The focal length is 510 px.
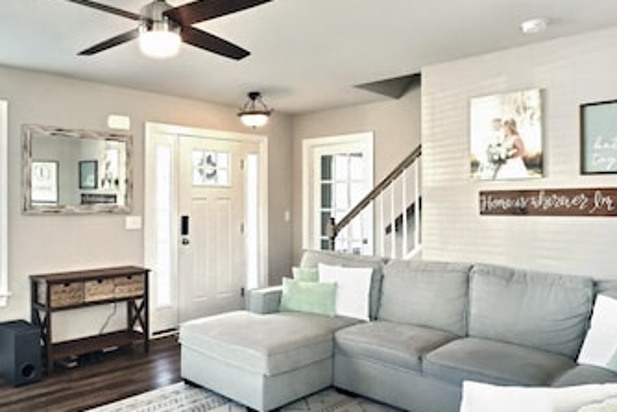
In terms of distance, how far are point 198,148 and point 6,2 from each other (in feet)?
9.78

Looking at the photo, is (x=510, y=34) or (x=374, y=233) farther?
(x=374, y=233)

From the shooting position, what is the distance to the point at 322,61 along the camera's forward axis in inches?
168

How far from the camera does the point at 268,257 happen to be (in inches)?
251

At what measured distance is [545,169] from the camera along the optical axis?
13.4 ft

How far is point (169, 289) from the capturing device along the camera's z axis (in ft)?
17.3

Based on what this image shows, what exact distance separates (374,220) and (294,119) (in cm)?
189

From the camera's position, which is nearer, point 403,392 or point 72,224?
point 403,392

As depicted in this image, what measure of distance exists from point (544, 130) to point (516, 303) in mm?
1305

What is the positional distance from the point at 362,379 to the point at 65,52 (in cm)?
320

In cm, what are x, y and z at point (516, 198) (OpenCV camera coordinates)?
(152, -5, 422)

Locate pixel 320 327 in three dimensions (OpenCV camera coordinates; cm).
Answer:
(6, 88, 378)

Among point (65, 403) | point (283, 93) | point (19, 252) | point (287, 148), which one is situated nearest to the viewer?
point (65, 403)

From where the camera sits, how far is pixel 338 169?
6.47m

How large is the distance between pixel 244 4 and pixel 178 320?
396 centimetres

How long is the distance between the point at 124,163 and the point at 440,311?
122 inches

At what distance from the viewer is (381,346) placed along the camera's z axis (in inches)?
140

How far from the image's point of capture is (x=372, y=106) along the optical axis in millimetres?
6101

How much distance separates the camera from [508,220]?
4.25m

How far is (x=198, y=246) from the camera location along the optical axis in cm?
556

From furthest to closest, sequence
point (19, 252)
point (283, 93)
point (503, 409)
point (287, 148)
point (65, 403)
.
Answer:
1. point (287, 148)
2. point (283, 93)
3. point (19, 252)
4. point (65, 403)
5. point (503, 409)

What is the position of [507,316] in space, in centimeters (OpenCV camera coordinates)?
(128, 74, 371)

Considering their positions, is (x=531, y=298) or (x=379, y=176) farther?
(x=379, y=176)
